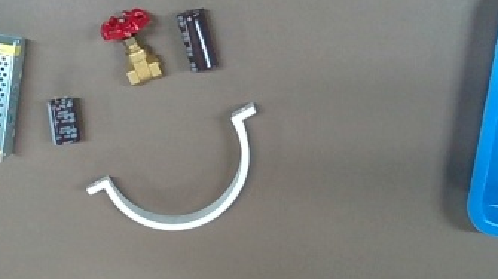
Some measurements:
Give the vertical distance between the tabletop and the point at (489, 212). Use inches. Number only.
0.8

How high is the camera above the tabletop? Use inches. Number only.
24.0

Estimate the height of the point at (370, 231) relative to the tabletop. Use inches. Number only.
0.0

